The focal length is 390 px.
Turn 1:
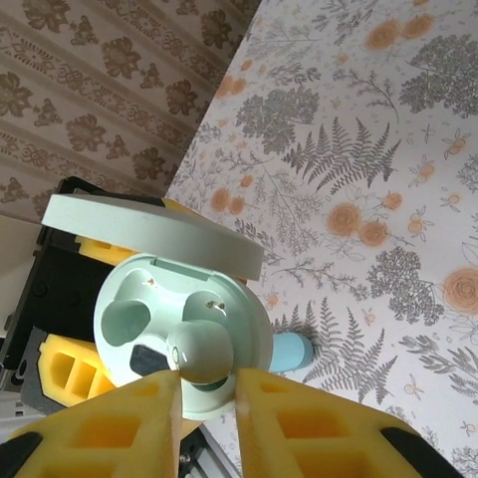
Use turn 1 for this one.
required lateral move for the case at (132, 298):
Left
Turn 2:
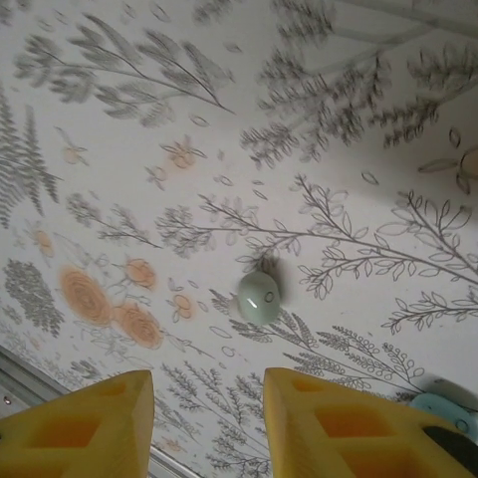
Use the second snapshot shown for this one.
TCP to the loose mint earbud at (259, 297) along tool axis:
5.3 cm
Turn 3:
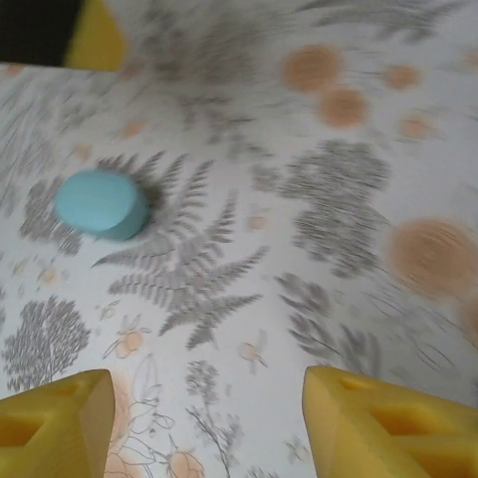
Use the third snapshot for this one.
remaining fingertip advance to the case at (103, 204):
15.4 cm
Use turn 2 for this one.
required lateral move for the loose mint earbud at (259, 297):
Right
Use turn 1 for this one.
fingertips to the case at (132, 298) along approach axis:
3.3 cm
